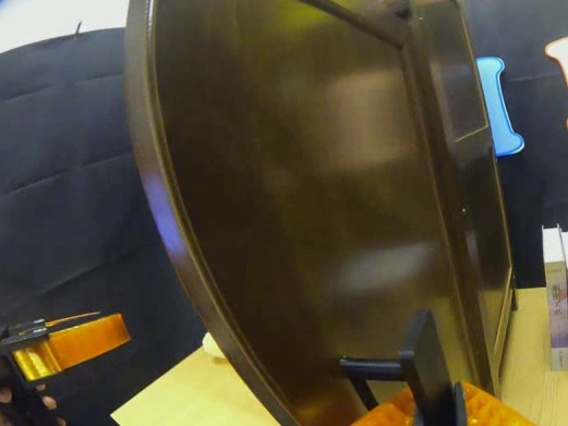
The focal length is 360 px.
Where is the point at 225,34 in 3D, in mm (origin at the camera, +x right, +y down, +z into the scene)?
(-32, -79, 125)

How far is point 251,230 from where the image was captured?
0.437 feet

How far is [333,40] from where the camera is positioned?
18.4 cm

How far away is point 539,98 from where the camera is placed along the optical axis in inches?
27.67

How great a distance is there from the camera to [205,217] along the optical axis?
0.390 feet

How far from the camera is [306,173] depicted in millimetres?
163

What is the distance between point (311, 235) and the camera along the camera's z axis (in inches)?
6.30

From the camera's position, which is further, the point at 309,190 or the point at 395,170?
the point at 395,170

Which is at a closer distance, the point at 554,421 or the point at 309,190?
the point at 309,190

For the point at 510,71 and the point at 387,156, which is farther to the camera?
the point at 510,71

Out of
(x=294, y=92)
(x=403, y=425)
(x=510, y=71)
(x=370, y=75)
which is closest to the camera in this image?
(x=403, y=425)

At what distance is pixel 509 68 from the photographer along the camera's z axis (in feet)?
2.40

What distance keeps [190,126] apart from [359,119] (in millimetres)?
123

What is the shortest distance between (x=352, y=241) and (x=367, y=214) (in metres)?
0.03

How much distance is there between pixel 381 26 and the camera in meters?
0.23

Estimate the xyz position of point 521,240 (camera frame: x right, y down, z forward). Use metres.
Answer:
(0.668, 0.088, 0.820)

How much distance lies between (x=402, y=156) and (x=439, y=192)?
0.263 ft

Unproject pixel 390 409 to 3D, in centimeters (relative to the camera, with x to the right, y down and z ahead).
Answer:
(3.2, 8.3, 10.8)

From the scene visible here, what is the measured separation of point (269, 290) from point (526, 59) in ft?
3.24

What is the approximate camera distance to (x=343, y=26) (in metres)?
0.20

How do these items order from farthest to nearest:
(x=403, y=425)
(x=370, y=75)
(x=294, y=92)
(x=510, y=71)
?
(x=510, y=71) > (x=370, y=75) > (x=294, y=92) > (x=403, y=425)

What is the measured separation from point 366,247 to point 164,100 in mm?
141

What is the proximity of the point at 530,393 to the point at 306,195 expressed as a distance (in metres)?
0.53
